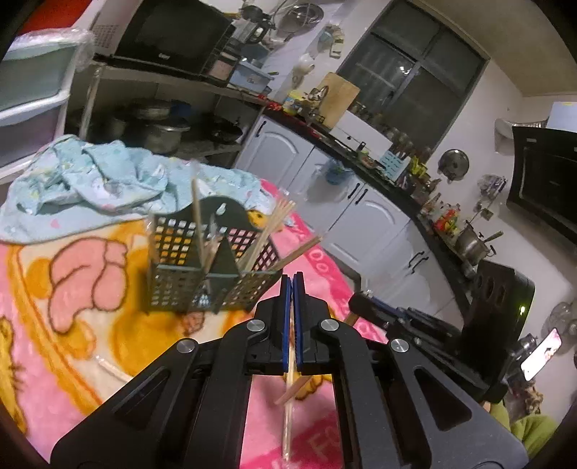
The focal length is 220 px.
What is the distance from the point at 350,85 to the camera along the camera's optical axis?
1.570m

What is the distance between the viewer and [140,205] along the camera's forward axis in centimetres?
35.9

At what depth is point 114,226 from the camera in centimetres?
30.5

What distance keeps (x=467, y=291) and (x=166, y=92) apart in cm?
171.2

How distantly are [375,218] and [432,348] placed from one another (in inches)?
55.78

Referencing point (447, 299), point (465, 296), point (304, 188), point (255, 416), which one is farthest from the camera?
point (304, 188)

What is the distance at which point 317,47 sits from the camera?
1423 mm

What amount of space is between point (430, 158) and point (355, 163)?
2.916ft

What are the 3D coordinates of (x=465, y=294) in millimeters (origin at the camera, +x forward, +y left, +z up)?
(581, -633, -232)

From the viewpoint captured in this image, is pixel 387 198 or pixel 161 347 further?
pixel 387 198

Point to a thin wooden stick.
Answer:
(288,397)

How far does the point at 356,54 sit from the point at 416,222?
1.629 m

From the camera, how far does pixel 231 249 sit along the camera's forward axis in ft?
0.953

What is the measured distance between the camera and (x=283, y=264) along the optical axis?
29.4 centimetres

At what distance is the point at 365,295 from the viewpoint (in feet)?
0.585

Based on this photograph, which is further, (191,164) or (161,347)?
(191,164)

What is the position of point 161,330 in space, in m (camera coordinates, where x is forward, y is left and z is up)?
(0.242, 0.171, -0.135)

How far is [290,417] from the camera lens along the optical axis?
23.2cm
